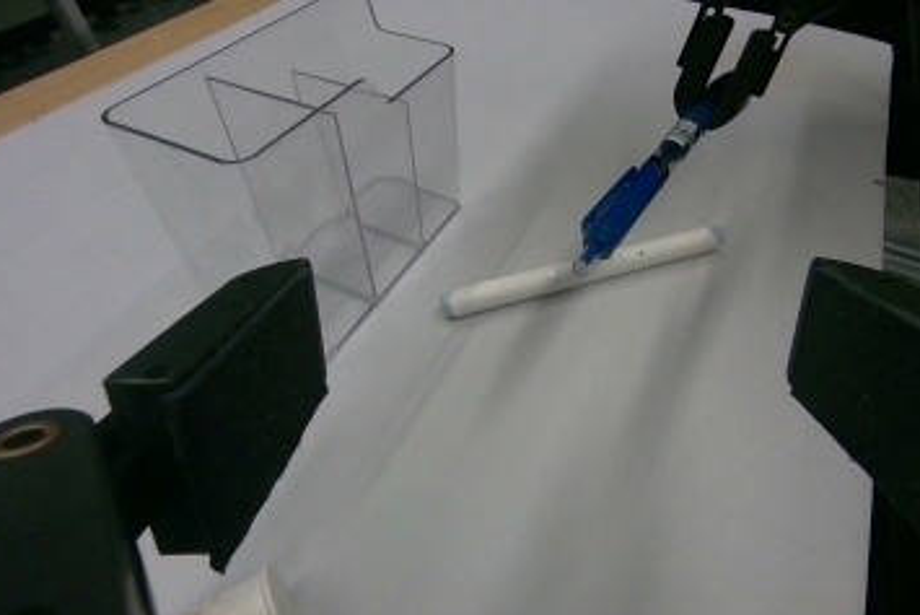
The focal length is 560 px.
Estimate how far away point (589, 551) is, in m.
0.190
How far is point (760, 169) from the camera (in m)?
0.340
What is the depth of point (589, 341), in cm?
25.1
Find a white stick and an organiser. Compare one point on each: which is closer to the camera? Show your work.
White stick: at (506, 291), depth ~ 25.7 cm
Organiser: at (288, 144), depth ~ 17.7 cm
Compare the depths: 17.7 < 25.7
Closer to the camera: organiser
